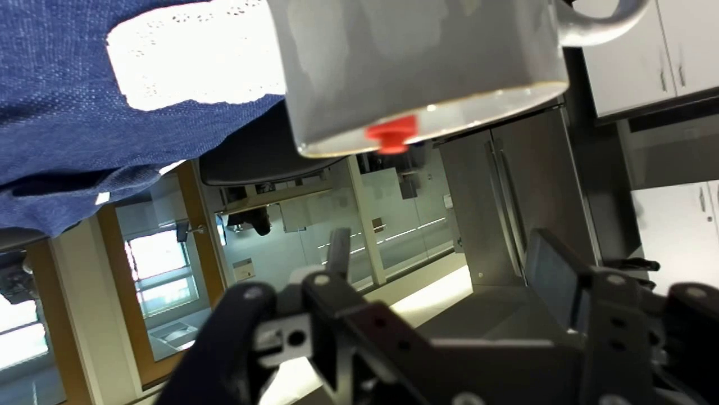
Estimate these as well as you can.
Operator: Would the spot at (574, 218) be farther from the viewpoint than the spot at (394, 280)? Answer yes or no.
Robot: no
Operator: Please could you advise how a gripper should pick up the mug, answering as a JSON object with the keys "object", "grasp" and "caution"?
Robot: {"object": "mug", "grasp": "Close gently around the handle or across the body.", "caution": "Avoid squeezing hard, as a mug may chip or slip, and check whether it is empty before tilting it."}
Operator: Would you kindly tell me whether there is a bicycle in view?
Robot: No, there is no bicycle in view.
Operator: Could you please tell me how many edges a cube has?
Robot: A cube has twelve edges.
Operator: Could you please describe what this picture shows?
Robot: A tilted view from a gripper's camera shows a pale mug with something red at its rim, blue fabric to the left, dark gripper parts along the bottom, and a room with steel doors, white cabinets and glass-paned walls behind.
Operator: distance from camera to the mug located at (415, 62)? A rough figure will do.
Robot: about 0.1 m
